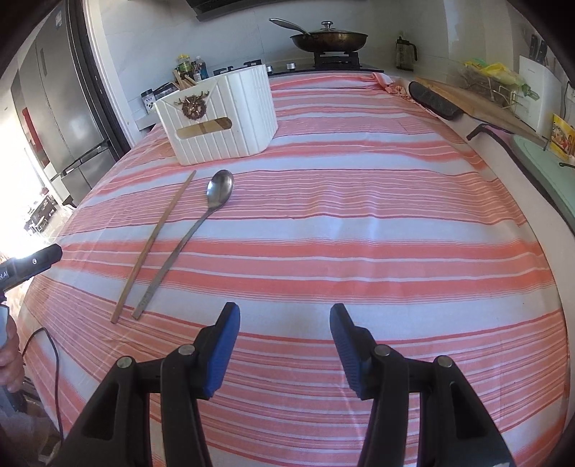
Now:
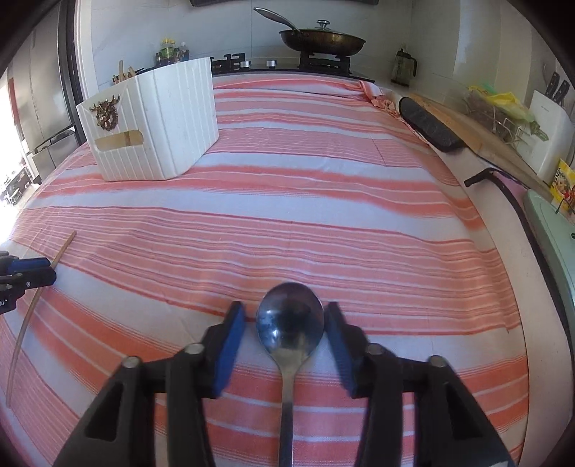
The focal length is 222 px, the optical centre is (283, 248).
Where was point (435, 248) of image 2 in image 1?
[453, 178]
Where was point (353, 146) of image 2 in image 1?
[382, 123]
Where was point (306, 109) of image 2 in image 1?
[336, 101]
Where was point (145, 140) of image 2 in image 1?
[234, 124]
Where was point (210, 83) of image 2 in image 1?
[268, 83]
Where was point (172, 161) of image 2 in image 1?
[256, 141]
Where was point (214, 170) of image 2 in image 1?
[289, 146]
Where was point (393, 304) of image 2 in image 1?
[435, 205]
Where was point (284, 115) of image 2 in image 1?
[321, 107]
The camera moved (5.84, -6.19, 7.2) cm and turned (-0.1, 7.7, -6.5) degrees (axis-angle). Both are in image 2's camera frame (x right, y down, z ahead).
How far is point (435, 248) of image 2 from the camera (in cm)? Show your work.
Same point in image 1: (453, 178)
Lens distortion: too large to triangulate
Depth ≈ 15.1 cm
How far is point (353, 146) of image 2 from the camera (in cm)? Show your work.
Same point in image 1: (382, 123)
Lens distortion: too large to triangulate
Depth ≈ 25.3 cm
